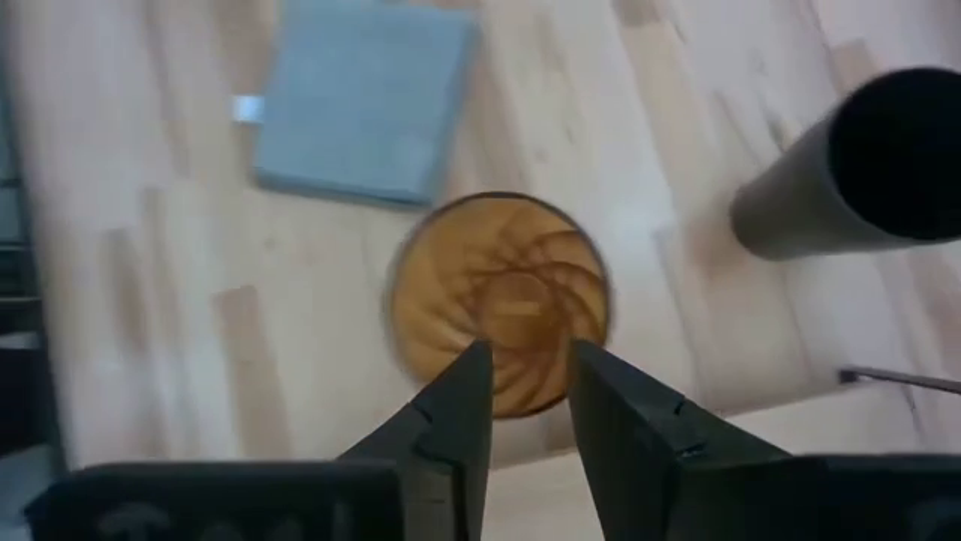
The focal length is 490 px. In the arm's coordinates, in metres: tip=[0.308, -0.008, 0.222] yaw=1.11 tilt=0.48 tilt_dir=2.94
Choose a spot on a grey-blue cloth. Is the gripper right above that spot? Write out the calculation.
Grey-blue cloth: pixel (365, 89)
Going straight down, the gripper lands at: (540, 334)
Gap right in the image: about -0.128 m
Gap up in the image: about 0.180 m
Image right, in the arm's axes = (cos(yaw), sin(yaw)) = (cos(1.11), sin(1.11)) = (0.445, 0.896)
Image up, in the arm's axes = (-sin(yaw), cos(yaw)) = (-0.896, 0.445)
Move = gap right * image right + gap up * image up = -0.128 * (0.445, 0.896) + 0.180 * (-0.896, 0.445) = (-0.218, -0.035) m
New position = tip + move = (0.308, -0.008) + (-0.218, -0.035) = (0.090, -0.043) m
Distance to move = sqrt((-0.218)^2 + (-0.035)^2) = 0.221 m
Lined up (within 0.02 m)? 0.221 >= 0.02, so no
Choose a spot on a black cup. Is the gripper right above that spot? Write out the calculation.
Black cup: pixel (859, 190)
Going straight down, the gripper lands at: (540, 334)
Gap right in the image: about 0.184 m
Gap up in the image: about 0.084 m
Image right, in the arm's axes = (cos(yaw), sin(yaw)) = (cos(1.11), sin(1.11)) = (0.445, 0.896)
Image up, in the arm's axes = (-sin(yaw), cos(yaw)) = (-0.896, 0.445)
Move = gap right * image right + gap up * image up = 0.184 * (0.445, 0.896) + 0.084 * (-0.896, 0.445) = (0.007, 0.202) m
New position = tip + move = (0.308, -0.008) + (0.007, 0.202) = (0.315, 0.194) m
Distance to move = sqrt(0.007^2 + 0.202^2) = 0.202 m
Lined up (within 0.02 m)? 0.202 >= 0.02, so no
